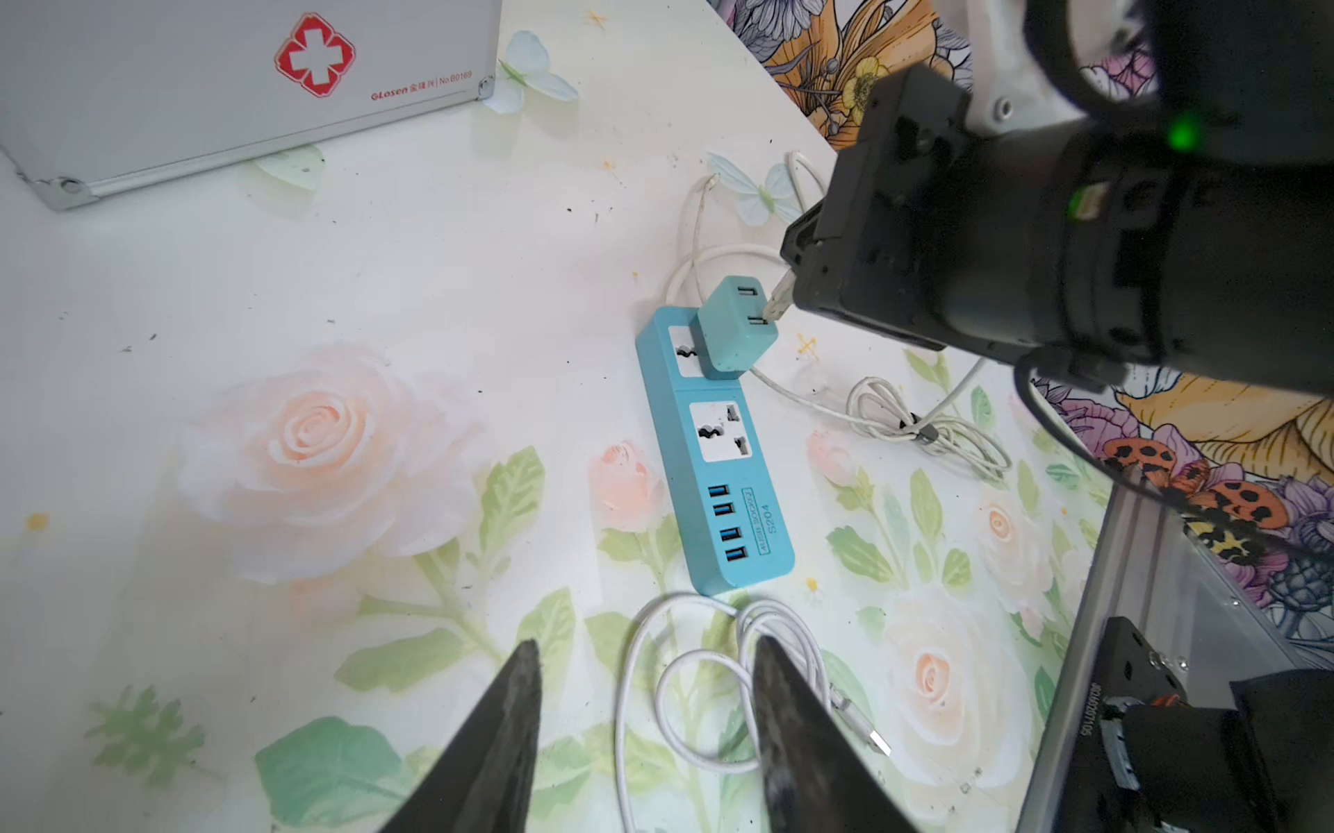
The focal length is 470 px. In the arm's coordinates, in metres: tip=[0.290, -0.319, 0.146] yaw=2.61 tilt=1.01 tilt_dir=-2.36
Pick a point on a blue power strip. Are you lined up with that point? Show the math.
Blue power strip: pixel (722, 489)
Where the gripper would land if it went straight down: (533, 667)
Error right in the image ≈ 0.089 m
Error up in the image ≈ 0.081 m
Image right, in the arm's axes = (cos(yaw), sin(yaw)) = (cos(2.61), sin(2.61)) = (-0.862, 0.507)
Image up, in the arm's axes = (-sin(yaw), cos(yaw)) = (-0.507, -0.862)
Move = error right × image right + error up × image up = 0.089 × (-0.862, 0.507) + 0.081 × (-0.507, -0.862) = (-0.118, -0.025) m
Target = tip + move = (0.290, -0.319) + (-0.118, -0.025) = (0.172, -0.344) m
Length of the move = √((-0.118)² + (-0.025)²) = 0.121 m
Lined up (within 0.02 m)? 0.121 ≥ 0.02, so no
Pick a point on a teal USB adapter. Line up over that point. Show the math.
Teal USB adapter: pixel (731, 331)
Where the gripper would land if it went straight down: (533, 667)
Error right in the image ≈ 0.079 m
Error up in the image ≈ 0.153 m
Image right, in the arm's axes = (cos(yaw), sin(yaw)) = (cos(2.61), sin(2.61)) = (-0.862, 0.507)
Image up, in the arm's axes = (-sin(yaw), cos(yaw)) = (-0.507, -0.862)
Move = error right × image right + error up × image up = 0.079 × (-0.862, 0.507) + 0.153 × (-0.507, -0.862) = (-0.146, -0.092) m
Target = tip + move = (0.290, -0.319) + (-0.146, -0.092) = (0.144, -0.411) m
Length of the move = √((-0.146)² + (-0.092)²) = 0.173 m
Already lined up (within 0.02 m)? 0.173 ≥ 0.02, so no
